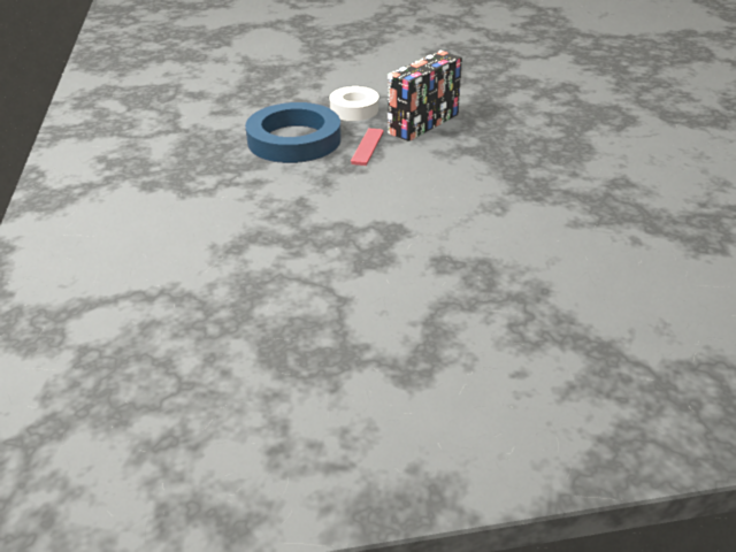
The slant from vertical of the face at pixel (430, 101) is 0°.
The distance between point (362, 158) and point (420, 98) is 10.2 cm.
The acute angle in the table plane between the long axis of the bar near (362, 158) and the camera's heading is 15°.
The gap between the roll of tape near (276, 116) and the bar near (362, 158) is 2.6 cm.
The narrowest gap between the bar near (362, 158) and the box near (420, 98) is 0.6 cm.
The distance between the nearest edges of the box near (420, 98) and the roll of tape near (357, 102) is 4.6 cm.
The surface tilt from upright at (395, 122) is 0°.
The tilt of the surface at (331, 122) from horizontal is 1°.
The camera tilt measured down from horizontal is 38°.
